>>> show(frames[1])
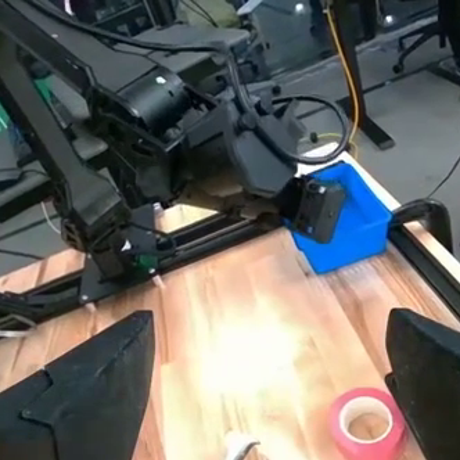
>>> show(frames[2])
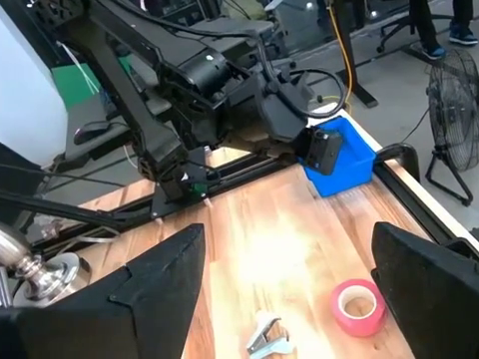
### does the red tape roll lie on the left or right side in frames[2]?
Right

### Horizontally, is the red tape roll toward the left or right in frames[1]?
Right

